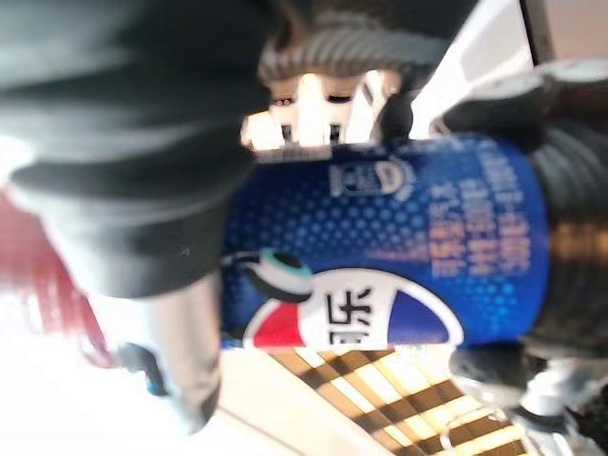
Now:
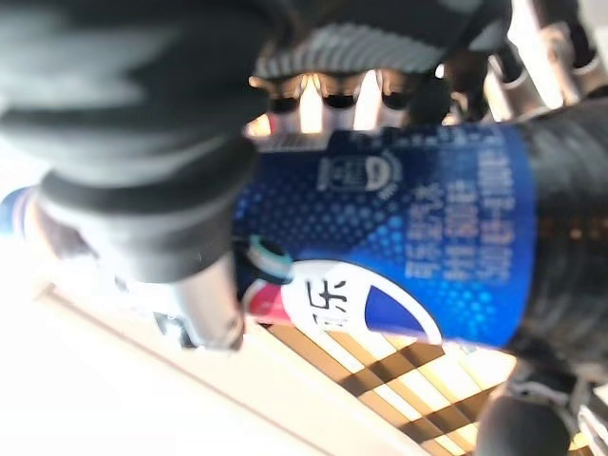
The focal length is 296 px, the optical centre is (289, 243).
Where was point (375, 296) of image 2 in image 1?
moved
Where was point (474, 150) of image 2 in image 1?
moved
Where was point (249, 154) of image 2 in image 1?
on the gripper
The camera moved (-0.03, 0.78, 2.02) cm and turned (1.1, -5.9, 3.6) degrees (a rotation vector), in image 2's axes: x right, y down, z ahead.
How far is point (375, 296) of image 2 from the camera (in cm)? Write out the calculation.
In image 1: it moved, so can't triangulate
Depth by eye ≈ 8.7 cm
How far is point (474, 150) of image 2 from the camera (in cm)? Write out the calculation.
In image 1: it moved, so can't triangulate
Depth by eye ≈ 7.8 cm
